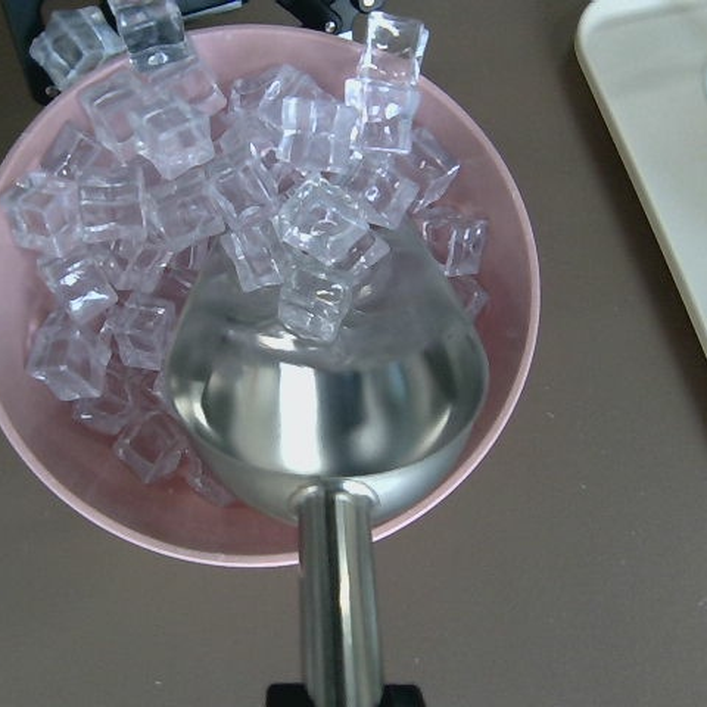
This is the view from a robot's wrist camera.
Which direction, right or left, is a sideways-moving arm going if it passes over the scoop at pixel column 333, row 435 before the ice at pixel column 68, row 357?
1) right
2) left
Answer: 2)
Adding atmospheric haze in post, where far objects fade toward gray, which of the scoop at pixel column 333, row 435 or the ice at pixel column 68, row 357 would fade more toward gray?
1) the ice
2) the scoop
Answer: 1)
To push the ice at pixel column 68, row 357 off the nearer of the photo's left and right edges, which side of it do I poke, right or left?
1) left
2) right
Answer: 2)
